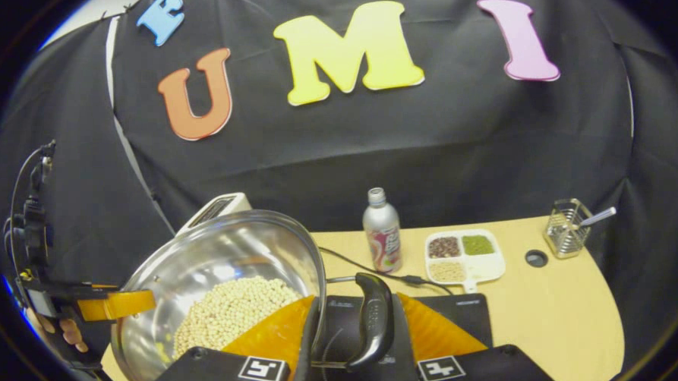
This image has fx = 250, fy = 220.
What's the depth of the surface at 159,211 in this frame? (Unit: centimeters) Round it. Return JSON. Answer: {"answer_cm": 81}
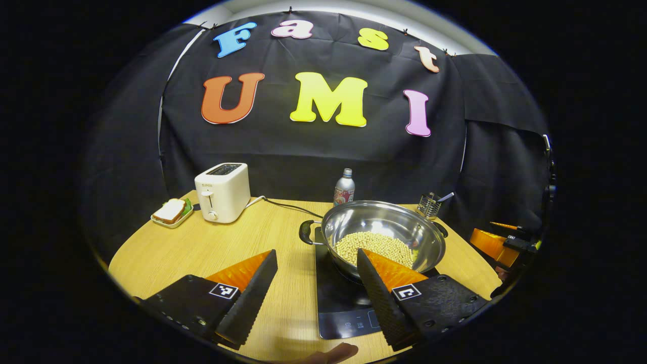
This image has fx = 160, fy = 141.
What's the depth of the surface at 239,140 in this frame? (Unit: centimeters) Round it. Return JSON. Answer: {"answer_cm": 64}
